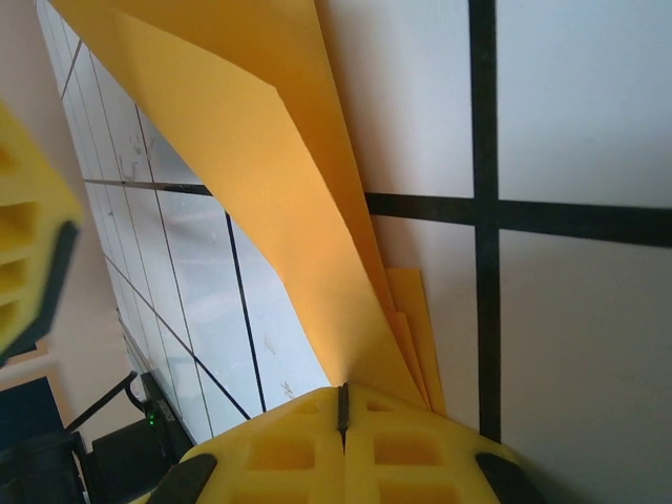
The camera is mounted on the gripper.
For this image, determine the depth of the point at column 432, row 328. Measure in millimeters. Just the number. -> 72
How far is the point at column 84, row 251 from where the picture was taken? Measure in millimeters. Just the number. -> 588
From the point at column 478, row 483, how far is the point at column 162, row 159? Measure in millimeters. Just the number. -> 183
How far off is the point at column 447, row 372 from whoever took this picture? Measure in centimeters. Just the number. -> 7.1
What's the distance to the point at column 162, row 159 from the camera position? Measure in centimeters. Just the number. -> 19.0
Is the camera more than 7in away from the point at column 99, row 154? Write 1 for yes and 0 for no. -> 1
